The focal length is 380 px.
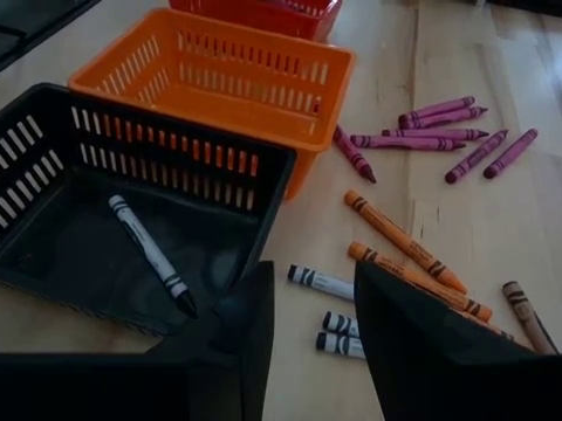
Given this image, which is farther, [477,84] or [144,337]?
[477,84]

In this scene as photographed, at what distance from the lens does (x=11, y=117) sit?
0.645ft

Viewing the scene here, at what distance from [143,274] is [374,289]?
149 mm

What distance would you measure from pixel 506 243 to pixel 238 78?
22.4cm

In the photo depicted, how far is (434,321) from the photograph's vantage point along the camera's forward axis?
6.8 cm

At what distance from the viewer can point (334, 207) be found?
0.816 ft

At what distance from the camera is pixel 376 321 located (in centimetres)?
8.7

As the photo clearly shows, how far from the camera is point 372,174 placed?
265 millimetres

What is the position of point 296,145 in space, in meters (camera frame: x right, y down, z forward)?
(0.008, -0.033, 0.197)

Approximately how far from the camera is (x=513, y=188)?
0.912 feet

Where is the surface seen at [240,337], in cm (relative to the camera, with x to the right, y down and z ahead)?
(-0.7, 2.2, 6.4)

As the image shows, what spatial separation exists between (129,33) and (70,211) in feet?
0.405

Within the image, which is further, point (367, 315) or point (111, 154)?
point (111, 154)

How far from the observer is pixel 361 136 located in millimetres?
288

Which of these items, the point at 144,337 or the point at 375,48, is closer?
the point at 144,337

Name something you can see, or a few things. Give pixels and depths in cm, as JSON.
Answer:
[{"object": "black tray", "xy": [77, 188], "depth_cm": 23.3}]

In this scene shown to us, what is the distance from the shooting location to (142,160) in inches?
8.94

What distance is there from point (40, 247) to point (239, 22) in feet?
0.760
